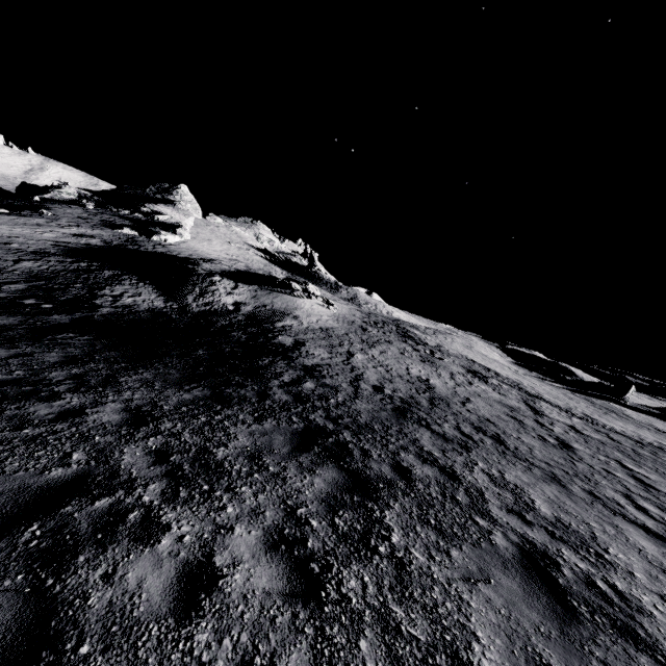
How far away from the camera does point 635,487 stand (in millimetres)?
8789

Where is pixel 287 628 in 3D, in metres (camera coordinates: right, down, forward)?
(-0.38, 2.48, 2.79)

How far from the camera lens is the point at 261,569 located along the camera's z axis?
3320 mm

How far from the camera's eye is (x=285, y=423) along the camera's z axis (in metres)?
7.30

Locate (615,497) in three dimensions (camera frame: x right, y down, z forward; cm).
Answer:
(650, 379, 766)

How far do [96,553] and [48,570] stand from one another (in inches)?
13.5

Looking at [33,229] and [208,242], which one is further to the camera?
[208,242]

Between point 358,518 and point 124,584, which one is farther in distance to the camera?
point 358,518

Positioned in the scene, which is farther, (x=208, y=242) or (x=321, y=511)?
(x=208, y=242)

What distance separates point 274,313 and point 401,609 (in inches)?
847

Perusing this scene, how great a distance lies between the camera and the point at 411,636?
2.98m

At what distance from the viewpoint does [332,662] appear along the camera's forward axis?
2.61 metres

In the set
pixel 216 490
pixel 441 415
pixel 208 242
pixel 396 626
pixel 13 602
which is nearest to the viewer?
pixel 13 602

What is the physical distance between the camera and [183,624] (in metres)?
2.62

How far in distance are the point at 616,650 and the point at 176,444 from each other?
5.89 metres

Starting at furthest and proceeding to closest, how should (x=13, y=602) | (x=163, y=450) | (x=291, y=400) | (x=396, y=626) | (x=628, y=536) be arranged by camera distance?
(x=291, y=400)
(x=628, y=536)
(x=163, y=450)
(x=396, y=626)
(x=13, y=602)

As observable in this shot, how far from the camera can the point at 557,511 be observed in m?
6.17

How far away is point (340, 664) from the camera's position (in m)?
2.61

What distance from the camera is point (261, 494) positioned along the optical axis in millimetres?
4547

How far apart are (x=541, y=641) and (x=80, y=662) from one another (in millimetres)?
3950

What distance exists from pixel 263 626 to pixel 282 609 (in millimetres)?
233

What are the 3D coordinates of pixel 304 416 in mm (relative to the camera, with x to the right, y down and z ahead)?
(-682, 1998, 7941)

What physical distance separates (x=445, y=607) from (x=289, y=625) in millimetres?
1653
